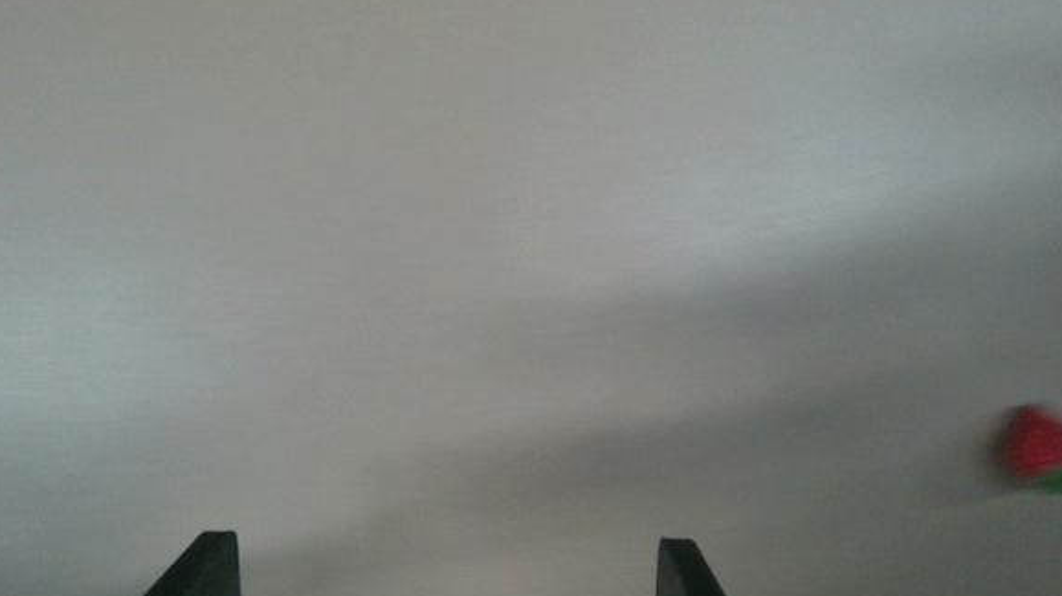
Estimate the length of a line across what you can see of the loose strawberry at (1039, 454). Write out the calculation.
Actual span ≈ 3.3 cm
Endpoints: (1039, 406), (1039, 483)
Span in the image = 483 − 406 = 77 px
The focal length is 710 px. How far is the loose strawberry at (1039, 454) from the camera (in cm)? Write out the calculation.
Distance = focal length × actual span / span in the image = 710 × 3.3 / 77 = 30.4 cm
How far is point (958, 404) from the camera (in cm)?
30.8
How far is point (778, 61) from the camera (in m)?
0.304
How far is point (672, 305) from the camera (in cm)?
29.4
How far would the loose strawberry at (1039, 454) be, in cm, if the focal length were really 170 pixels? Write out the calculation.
Distance = focal length × actual span / span in the image = 170 × 3.3 / 77 = 7.3 cm
